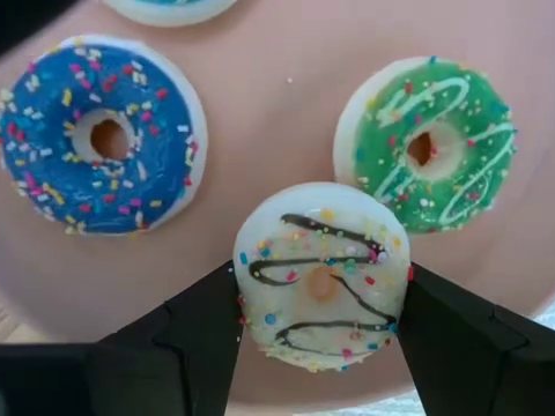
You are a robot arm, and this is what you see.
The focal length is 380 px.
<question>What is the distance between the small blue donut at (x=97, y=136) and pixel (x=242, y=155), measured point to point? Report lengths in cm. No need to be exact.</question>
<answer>4 cm</answer>
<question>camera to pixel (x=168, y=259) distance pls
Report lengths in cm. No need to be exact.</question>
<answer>Looks like 11 cm.</answer>
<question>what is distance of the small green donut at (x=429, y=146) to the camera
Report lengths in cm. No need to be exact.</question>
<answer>The camera is 10 cm from the small green donut at (x=429, y=146).</answer>
